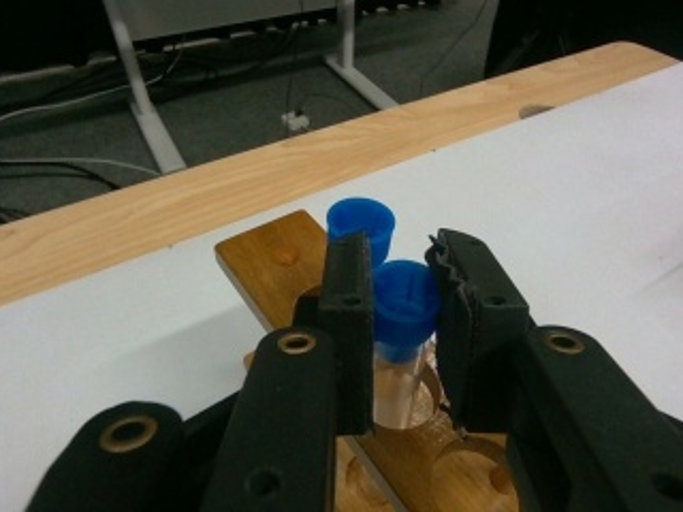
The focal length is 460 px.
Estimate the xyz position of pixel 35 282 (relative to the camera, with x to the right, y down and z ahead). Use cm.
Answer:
(-18.2, 1.6, 28.0)

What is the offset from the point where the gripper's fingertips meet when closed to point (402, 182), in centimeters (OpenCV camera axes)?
(2.8, -5.8, 20.7)

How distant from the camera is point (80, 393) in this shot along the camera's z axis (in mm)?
210

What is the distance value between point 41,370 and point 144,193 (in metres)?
0.156

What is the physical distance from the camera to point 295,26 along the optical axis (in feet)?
6.698

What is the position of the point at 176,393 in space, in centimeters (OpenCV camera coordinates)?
(-7.5, 6.2, 21.1)

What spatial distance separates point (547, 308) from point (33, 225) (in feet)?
1.077

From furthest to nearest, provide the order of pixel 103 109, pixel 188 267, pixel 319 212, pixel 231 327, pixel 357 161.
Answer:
pixel 103 109 → pixel 357 161 → pixel 319 212 → pixel 188 267 → pixel 231 327

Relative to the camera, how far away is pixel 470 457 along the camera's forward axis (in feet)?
0.306

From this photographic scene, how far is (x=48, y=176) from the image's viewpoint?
53.15 inches

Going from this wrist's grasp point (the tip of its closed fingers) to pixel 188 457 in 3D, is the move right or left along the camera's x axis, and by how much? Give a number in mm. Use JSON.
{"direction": "left", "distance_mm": 34}

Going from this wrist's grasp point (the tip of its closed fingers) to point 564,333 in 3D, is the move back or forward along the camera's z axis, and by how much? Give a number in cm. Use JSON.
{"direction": "back", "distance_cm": 4.0}

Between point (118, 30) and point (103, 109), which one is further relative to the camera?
point (103, 109)

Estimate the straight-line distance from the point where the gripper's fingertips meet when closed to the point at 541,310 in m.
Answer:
0.164

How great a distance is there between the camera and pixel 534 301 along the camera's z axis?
9.78 inches

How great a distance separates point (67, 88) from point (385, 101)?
44.63 inches

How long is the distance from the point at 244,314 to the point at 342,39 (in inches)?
63.85

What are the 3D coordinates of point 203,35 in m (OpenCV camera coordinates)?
(-0.556, -0.896, 1.884)

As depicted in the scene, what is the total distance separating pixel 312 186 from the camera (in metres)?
0.347

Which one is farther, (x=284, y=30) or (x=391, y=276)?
(x=284, y=30)

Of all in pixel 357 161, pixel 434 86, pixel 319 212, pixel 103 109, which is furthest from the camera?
pixel 434 86

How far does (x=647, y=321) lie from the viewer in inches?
9.47

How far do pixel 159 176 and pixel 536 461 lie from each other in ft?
4.630

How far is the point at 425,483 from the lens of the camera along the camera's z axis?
0.321 feet

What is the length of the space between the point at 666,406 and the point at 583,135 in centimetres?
23.7

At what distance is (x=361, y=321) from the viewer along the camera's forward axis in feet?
0.240

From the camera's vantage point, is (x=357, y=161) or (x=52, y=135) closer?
(x=357, y=161)
